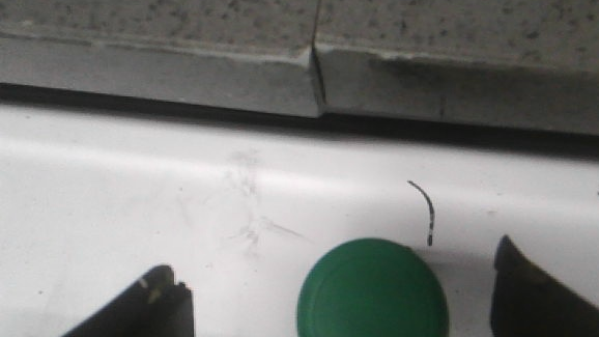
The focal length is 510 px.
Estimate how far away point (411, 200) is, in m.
0.217
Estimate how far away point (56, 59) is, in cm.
15.9
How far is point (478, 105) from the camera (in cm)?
15.9
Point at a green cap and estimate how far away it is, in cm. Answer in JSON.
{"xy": [374, 318], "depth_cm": 13.0}
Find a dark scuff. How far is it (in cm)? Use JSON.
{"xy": [431, 212], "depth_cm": 21.5}
